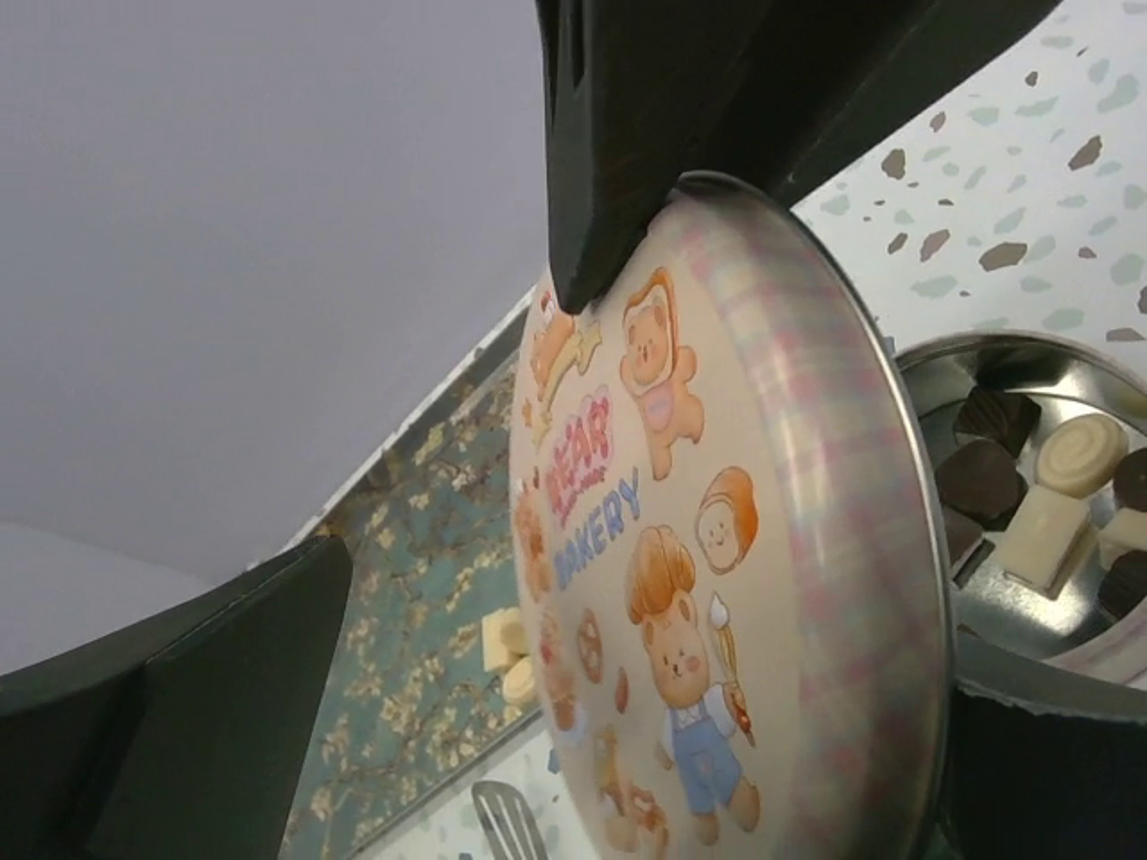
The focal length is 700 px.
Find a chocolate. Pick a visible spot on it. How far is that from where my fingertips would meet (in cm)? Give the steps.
Where the fingertips would meet: pixel (546, 551), depth ≈ 14.8 cm
Chocolate: pixel (1000, 416), depth ≈ 29.4 cm
Forward = object depth - fingertip depth = 29.4 - 14.8 = 14.6 cm
Right of the fingertips ≈ 18.5 cm
Down from the fingertips ≈ -3.3 cm
Straight-line distance = √(forward² + right² + down²) = √(14.6² + 18.5² + (-3.3)²) = 23.8 cm
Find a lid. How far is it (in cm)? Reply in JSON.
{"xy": [735, 592], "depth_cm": 8.4}
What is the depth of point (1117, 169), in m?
0.329
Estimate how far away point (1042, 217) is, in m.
0.343
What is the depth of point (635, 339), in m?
0.107
